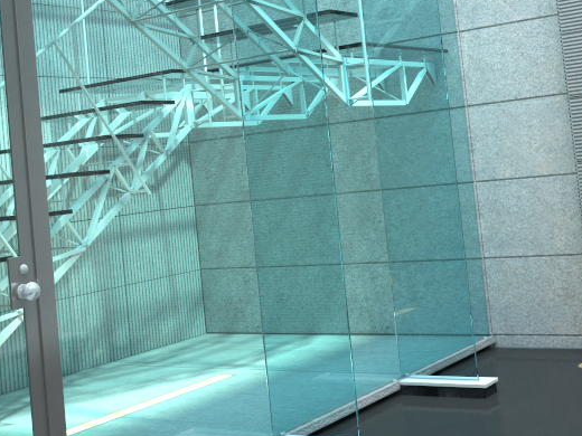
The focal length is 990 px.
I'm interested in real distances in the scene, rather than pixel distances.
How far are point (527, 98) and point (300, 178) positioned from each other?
1924 mm

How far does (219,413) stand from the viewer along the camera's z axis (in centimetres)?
353

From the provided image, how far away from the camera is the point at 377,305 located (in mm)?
4385

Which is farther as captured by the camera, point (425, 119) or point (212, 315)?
point (425, 119)

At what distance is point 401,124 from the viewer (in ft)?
14.3

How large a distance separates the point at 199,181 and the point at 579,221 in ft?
7.43

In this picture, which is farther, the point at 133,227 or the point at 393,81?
the point at 393,81

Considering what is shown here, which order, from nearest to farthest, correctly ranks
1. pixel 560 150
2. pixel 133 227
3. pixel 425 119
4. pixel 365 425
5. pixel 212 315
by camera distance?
pixel 133 227, pixel 212 315, pixel 365 425, pixel 425 119, pixel 560 150

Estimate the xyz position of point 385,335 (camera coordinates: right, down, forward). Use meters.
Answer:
(0.42, 0.51, 4.42)

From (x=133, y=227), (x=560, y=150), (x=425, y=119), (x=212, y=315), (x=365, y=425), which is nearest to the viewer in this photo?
(x=133, y=227)

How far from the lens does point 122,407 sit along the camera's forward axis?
125 inches

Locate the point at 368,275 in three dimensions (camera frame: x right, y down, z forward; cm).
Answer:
(34, 25, 434)

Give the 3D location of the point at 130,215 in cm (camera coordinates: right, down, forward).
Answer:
(-51, -1, 322)

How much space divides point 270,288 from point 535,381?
1423 mm

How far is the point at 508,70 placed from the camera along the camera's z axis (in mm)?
5047

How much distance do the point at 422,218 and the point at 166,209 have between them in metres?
1.41

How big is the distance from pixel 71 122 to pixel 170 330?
78 cm

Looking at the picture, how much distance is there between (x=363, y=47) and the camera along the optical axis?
441cm

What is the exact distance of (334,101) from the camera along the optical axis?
4.20m

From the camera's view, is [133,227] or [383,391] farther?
[383,391]

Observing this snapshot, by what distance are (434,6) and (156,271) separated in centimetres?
177

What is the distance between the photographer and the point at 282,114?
141 inches

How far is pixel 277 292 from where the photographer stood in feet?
12.1
